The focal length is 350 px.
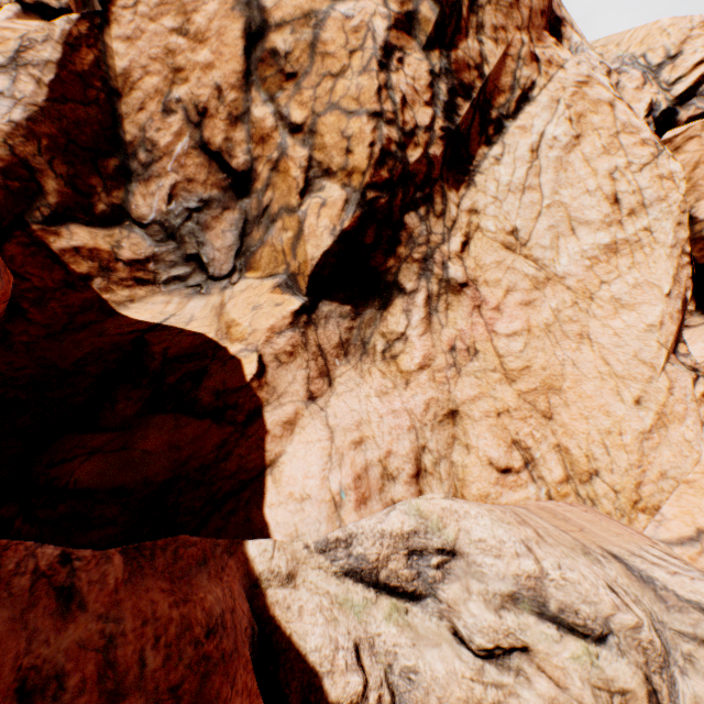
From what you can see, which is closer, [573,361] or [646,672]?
[646,672]

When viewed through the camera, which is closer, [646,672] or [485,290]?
[646,672]

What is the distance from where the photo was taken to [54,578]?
3.65 m

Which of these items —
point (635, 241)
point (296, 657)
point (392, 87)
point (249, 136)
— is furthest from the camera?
point (635, 241)

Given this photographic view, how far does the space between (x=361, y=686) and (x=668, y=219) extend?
1796 cm

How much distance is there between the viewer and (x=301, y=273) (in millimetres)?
11094

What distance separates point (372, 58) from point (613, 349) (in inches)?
471

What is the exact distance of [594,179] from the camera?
13.7m

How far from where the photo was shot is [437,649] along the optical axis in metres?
5.91

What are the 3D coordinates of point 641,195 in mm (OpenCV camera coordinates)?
(11335, -6130, 13766)

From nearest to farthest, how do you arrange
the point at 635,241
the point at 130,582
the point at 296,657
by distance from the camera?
the point at 130,582 < the point at 296,657 < the point at 635,241

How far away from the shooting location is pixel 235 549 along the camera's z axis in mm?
5590

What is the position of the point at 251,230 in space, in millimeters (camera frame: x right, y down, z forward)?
(-3505, -4233, 12258)

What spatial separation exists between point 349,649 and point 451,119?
14.4 m

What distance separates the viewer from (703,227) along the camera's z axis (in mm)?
14438

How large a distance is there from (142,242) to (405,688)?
14.1 meters

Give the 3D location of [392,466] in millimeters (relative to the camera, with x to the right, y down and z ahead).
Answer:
(1038, 2972, 9102)

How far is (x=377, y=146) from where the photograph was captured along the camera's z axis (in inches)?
406

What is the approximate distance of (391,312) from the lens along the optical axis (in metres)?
12.4

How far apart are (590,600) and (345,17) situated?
15476 millimetres

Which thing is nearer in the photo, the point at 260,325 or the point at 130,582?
the point at 130,582

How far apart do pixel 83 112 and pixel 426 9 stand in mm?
11563

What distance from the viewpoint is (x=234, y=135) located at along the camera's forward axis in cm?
1164
